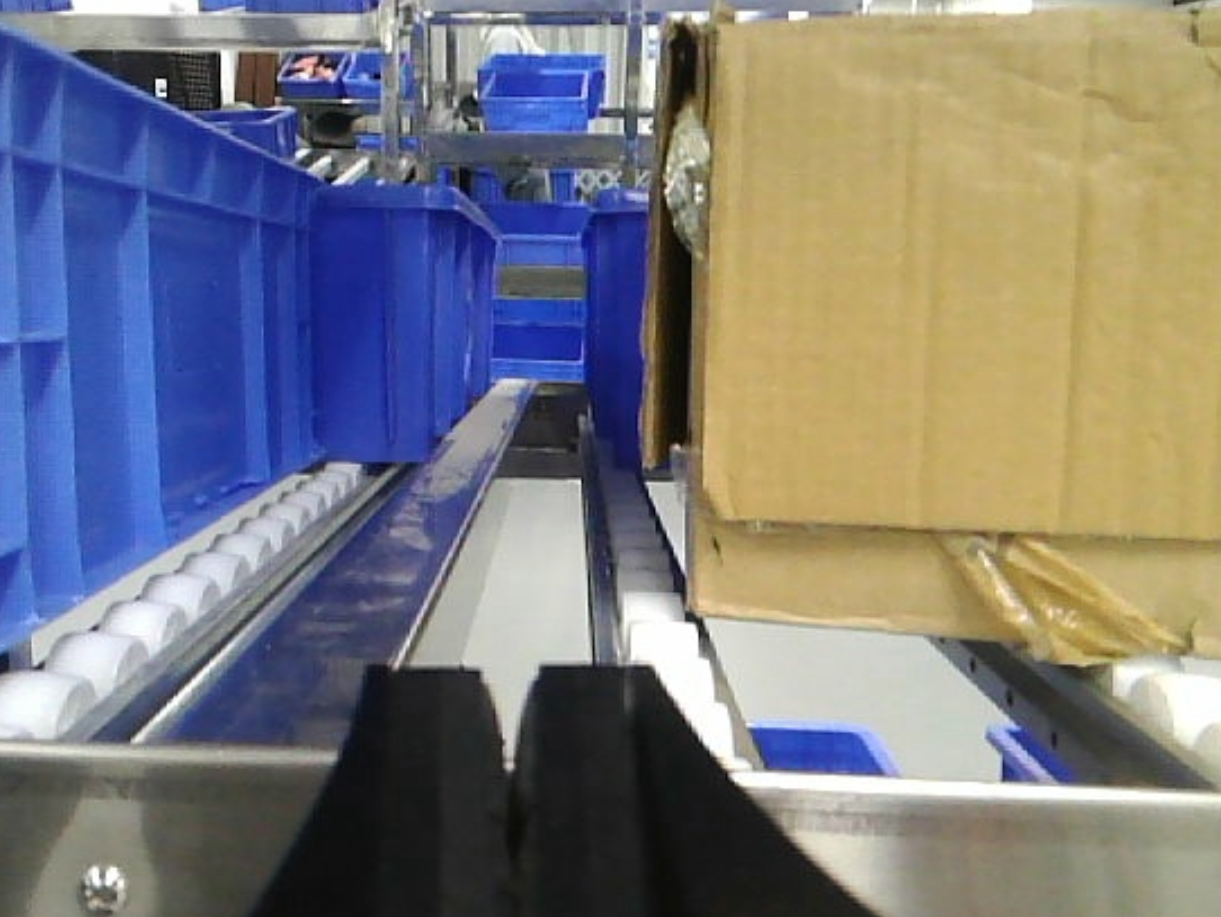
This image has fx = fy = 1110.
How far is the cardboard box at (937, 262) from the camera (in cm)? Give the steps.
True size ~ 19.2 cm
Edge pixels: (937, 19), (937, 631)
Apparent size = 631 - 19 = 612 px
Distance from the camera = focal length * true size / apparent size = 1110 * 19.2 / 612 = 34.8 cm
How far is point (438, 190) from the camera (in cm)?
68.4
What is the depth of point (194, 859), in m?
0.217
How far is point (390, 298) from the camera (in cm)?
66.9
